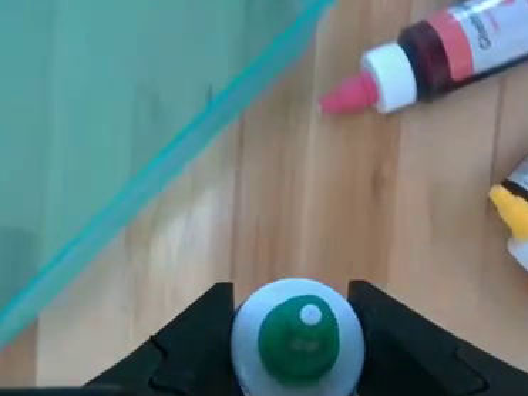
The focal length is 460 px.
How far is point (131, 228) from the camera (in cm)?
23.4
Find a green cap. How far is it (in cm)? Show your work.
Location: (299, 328)
Endpoints: (298, 297), (298, 385)
Size in the image = 385 - 297 = 88 px
Actual size ≈ 1.6 cm
Depth = focal length · actual size / size in the image = 460 · 1.6 / 88 = 8.4 cm
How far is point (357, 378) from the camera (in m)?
0.087
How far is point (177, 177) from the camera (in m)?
0.230
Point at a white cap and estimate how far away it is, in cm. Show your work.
Location: (384, 61)
Endpoints: (380, 45), (400, 108)
Size in the image = √((400 - 380)² + (108 - 45)²) = 66 px
Actual size ≈ 2.8 cm
Depth = focal length · actual size / size in the image = 460 · 2.8 / 66 = 19.5 cm
